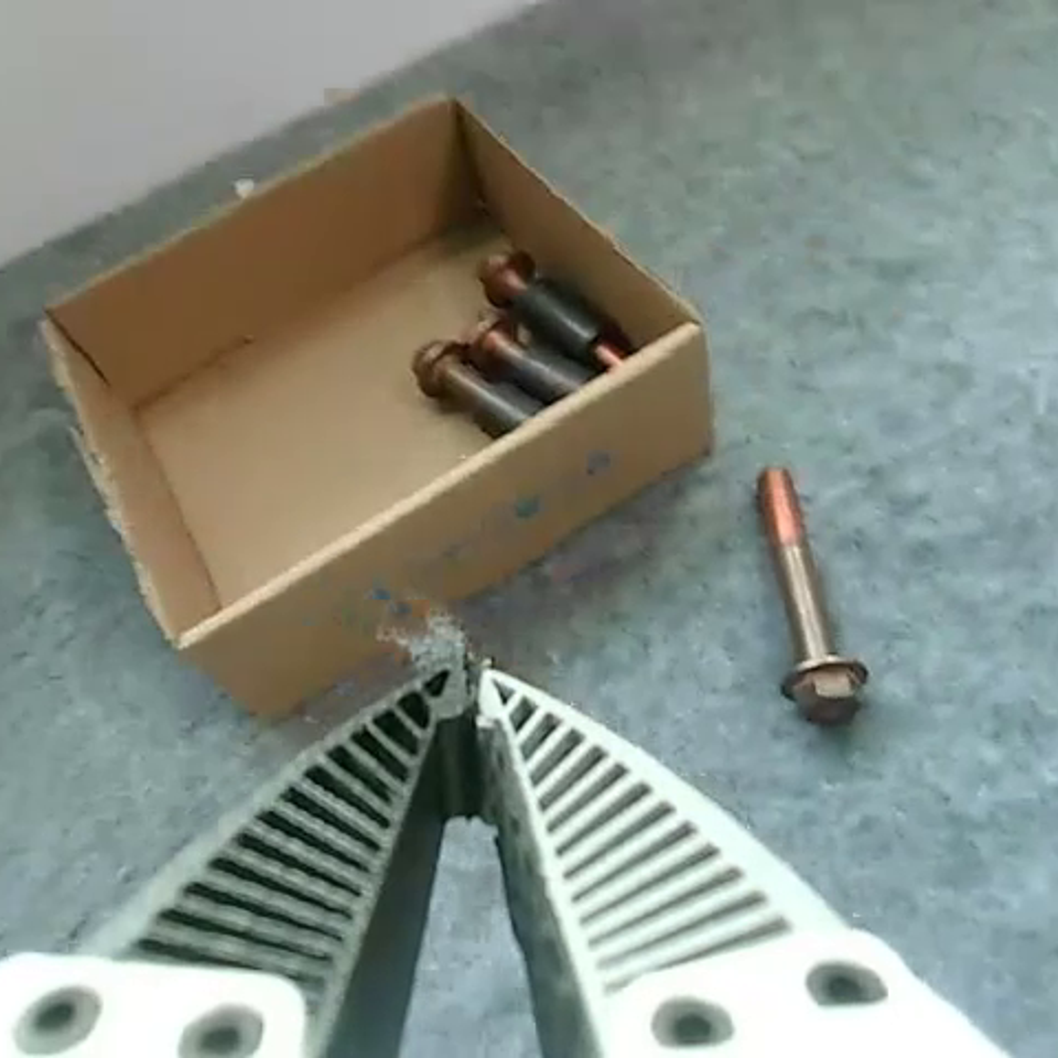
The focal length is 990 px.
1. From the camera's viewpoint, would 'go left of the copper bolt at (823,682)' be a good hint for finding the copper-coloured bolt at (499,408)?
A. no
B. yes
B.
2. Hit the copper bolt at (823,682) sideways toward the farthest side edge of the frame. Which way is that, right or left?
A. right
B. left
B.
